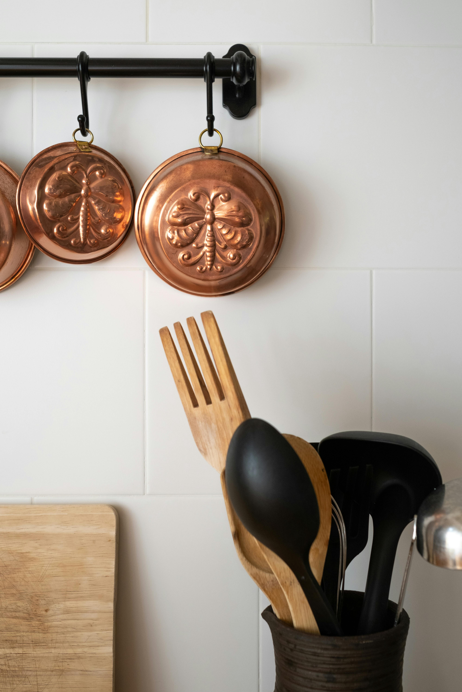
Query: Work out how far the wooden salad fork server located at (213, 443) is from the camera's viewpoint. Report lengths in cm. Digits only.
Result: 51.0
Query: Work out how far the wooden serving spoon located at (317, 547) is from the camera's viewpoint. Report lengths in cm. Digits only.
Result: 49.1
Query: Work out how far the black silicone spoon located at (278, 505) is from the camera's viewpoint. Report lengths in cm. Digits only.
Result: 42.7
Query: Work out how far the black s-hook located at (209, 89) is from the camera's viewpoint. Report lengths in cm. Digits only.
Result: 58.8
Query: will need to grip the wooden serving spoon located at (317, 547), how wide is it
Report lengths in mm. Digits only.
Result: 58
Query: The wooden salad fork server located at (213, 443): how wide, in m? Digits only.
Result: 0.070
